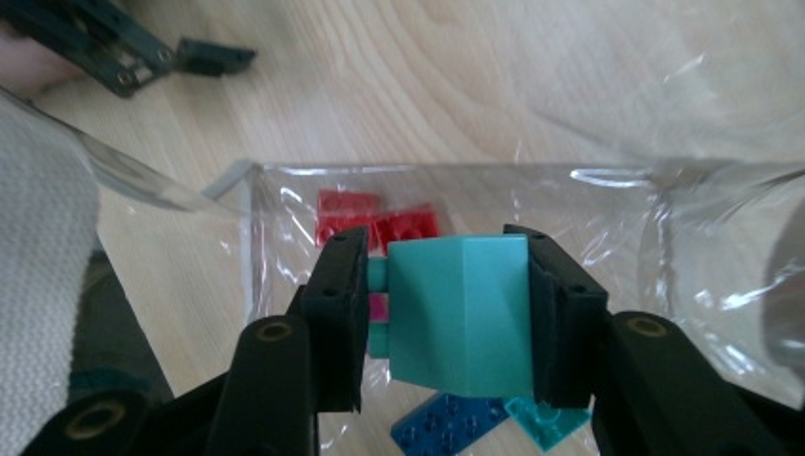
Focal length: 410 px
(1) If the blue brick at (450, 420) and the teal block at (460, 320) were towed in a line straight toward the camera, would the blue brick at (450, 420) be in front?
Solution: No
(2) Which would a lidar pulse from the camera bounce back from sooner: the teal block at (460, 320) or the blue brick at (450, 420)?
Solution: The teal block
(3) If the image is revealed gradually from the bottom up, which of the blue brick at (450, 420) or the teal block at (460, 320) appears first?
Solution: The blue brick
